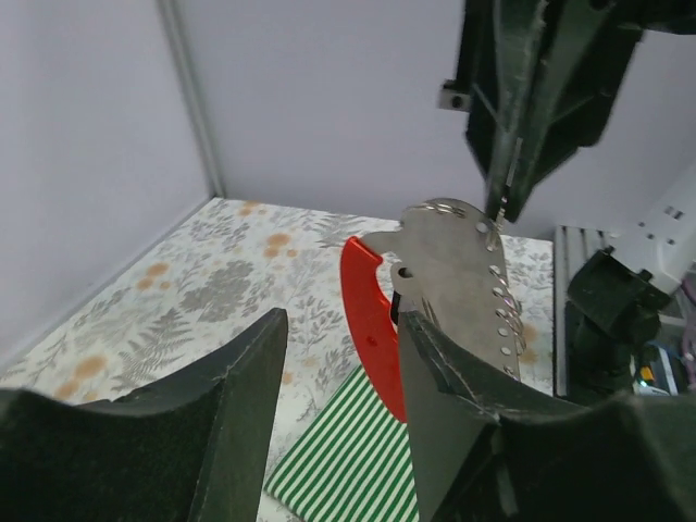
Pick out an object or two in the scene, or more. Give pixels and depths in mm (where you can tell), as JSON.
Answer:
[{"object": "keyring", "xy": [462, 277]}, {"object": "red curved clip", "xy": [368, 326], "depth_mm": 210}]

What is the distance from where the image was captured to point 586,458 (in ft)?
0.130

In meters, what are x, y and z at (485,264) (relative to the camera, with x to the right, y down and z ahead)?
(0.053, -0.001, 0.166)

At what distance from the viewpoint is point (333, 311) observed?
63.4 cm

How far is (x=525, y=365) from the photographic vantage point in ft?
1.745

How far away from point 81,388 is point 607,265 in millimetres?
656

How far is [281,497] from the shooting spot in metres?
0.416

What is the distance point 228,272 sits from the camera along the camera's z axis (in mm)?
729

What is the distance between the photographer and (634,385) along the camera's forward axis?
0.501 meters

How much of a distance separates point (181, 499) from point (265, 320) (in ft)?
0.222

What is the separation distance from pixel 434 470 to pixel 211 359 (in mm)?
55

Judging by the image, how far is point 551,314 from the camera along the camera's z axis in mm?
596

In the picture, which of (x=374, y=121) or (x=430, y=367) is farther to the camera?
(x=374, y=121)

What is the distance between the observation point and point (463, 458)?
0.224 feet

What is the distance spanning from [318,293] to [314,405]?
0.206 meters

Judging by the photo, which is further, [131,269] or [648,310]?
[131,269]

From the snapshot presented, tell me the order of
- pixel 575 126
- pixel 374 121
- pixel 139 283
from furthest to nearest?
pixel 374 121, pixel 139 283, pixel 575 126

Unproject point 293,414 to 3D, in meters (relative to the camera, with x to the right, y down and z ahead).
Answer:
(-0.068, 0.175, 0.499)
